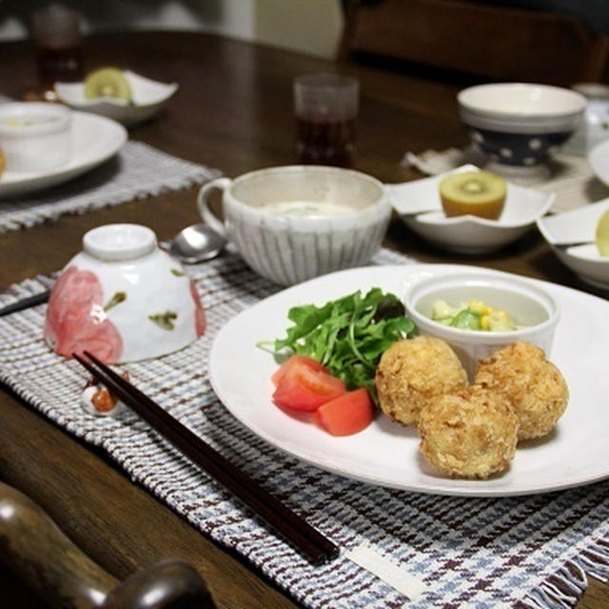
- the small white ramekin near column 494, row 296 maximum length: 10.4 cm
- farther from viewpoint the blue polka dot bowl vs the small white ramekin near column 494, row 296: the blue polka dot bowl
- the shallow white saucer near column 468, row 225 depth from viewpoint: 116.7 cm
